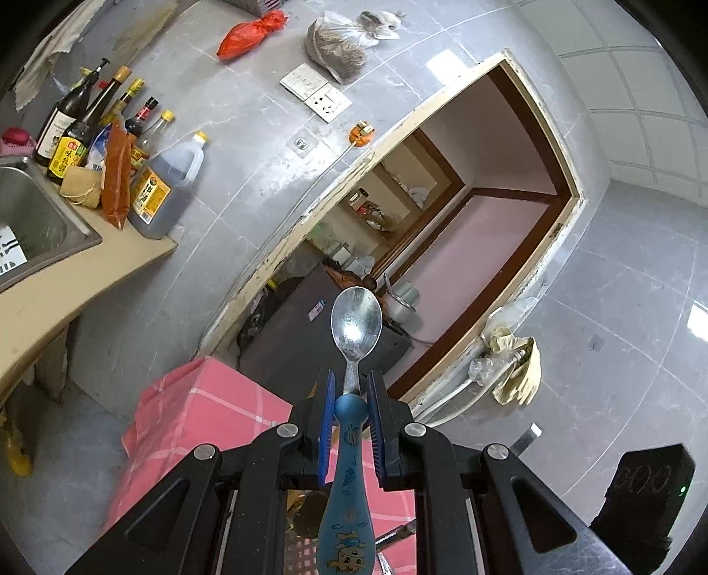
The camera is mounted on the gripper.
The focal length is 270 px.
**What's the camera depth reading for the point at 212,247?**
The distance between the camera and the point at 212,247 comes out to 59.6 centimeters.

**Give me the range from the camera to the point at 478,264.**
The point at 478,264 appears at a camera distance of 137.6 centimeters.

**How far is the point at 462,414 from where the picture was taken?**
The point at 462,414 lies at roughly 91.3 centimeters from the camera.

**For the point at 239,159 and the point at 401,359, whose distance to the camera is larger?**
Comparing how far the point at 239,159 and the point at 401,359 are from the camera, the farther is the point at 401,359.

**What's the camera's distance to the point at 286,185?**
From the lens, the point at 286,185 is about 58.8 centimeters away.

